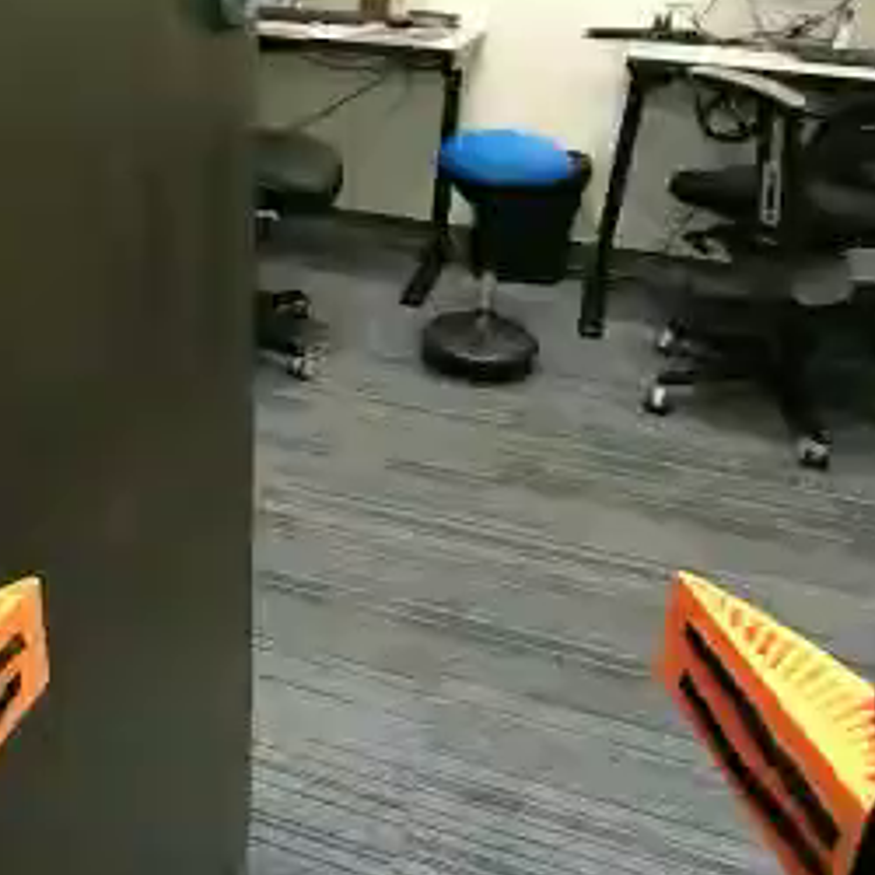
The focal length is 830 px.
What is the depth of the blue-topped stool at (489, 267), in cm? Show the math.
Actual size ≈ 60.9 cm
Edges: (463, 375), (524, 130)
Size in pixels = √((524 - 463)² + (375 - 130)²) = 252 px
Depth = focal length × actual size / size in pixels = 830 × 60.9 / 252 = 200.6 cm
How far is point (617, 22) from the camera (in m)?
2.542
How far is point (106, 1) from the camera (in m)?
0.377
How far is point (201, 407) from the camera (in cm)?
58.6
